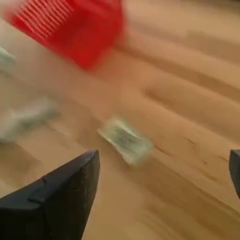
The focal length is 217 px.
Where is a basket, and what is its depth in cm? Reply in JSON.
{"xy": [68, 24], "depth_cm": 33.6}
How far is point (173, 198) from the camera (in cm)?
21.4
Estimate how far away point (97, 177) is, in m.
0.10
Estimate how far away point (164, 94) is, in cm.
25.8
